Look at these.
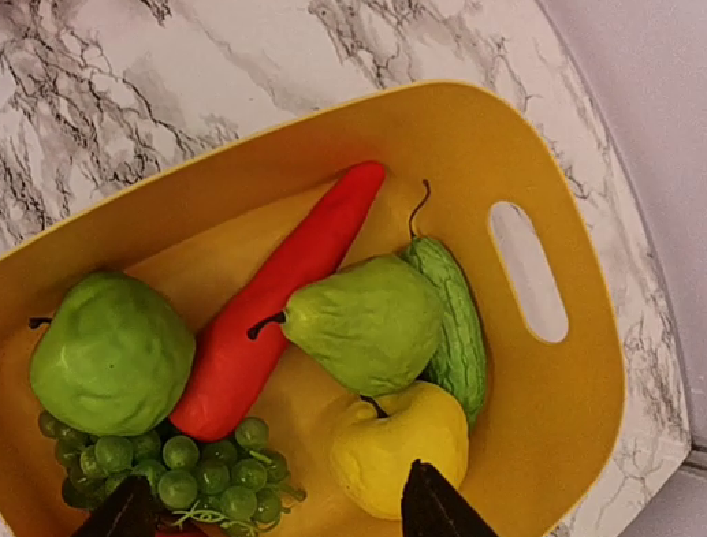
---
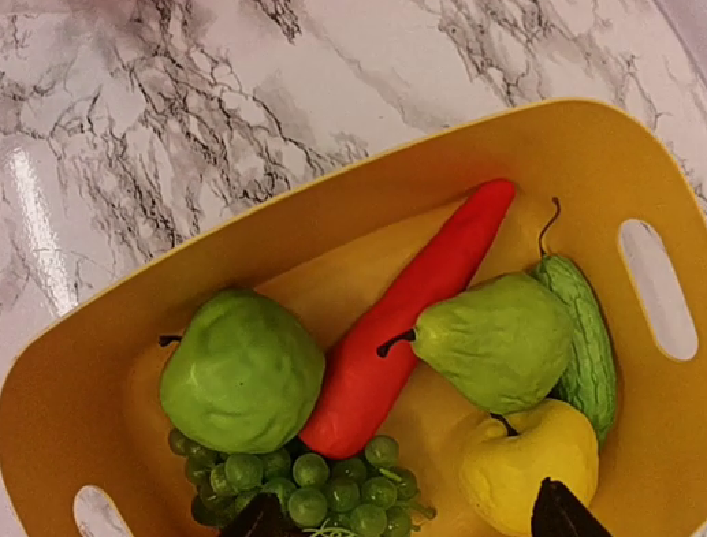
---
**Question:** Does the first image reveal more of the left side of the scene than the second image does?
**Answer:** No.

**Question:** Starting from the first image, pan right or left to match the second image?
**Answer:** Left.

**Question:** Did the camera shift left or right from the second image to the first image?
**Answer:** Right.

